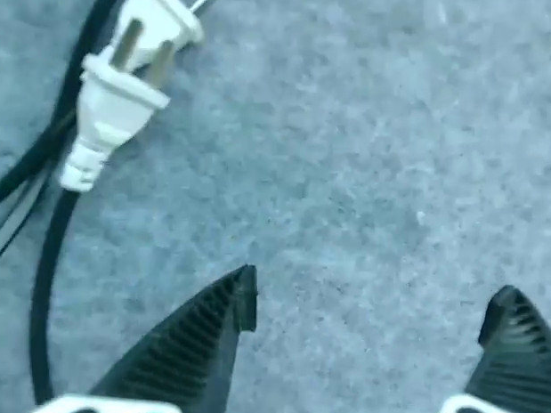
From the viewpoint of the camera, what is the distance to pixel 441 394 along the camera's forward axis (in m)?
0.14

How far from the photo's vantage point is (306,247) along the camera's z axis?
0.14 metres

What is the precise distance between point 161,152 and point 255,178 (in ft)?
0.10

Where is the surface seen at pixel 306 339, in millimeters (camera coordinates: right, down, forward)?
(10, 45, 135)

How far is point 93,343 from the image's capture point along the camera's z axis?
133mm

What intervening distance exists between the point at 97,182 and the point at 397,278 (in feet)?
0.34

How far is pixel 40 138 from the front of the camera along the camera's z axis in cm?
12.6

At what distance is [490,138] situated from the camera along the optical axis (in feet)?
0.45

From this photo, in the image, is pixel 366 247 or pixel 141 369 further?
pixel 366 247

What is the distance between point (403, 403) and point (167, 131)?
121 mm

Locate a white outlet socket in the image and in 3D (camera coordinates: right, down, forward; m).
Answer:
(164,19), at (-0.032, -0.055, 0.118)

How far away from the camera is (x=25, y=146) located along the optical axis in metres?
0.13

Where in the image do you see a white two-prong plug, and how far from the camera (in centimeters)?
(110, 109), 11.7 centimeters

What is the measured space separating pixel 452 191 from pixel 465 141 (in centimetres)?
1.8

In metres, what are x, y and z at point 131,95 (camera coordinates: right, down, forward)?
(-0.041, -0.031, 0.115)

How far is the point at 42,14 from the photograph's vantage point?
0.13 m

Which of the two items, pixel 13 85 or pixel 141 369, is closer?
pixel 141 369

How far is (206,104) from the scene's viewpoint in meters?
0.13
